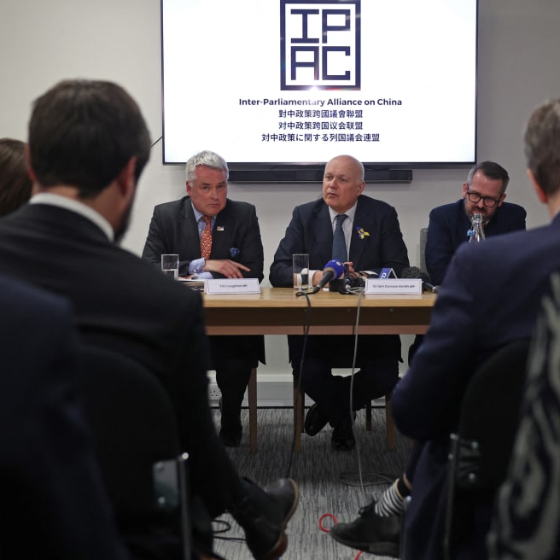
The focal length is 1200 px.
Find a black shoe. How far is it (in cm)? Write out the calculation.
Pixel: (371, 533)
Edges: (331, 528), (399, 536)
Apparent size = sqrt((399 - 331)**2 + (536 - 528)**2) = 68 px
Physical size ~ 22.0 cm
Distance = focal length * physical size / apparent size = 1200 * 22.0 / 68 = 388.2 cm
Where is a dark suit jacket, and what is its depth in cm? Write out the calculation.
Pixel: (109, 312)
Edges: (8, 215), (236, 473)
Apparent size = sqrt((236 - 8)**2 + (473 - 215)**2) = 344 px
Physical size ~ 77.1 cm
Distance = focal length * physical size / apparent size = 1200 * 77.1 / 344 = 269.0 cm
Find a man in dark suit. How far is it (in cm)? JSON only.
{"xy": [486, 321], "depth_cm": 296.6}
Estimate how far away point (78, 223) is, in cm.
272.4
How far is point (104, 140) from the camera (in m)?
2.78
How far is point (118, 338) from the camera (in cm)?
266.1
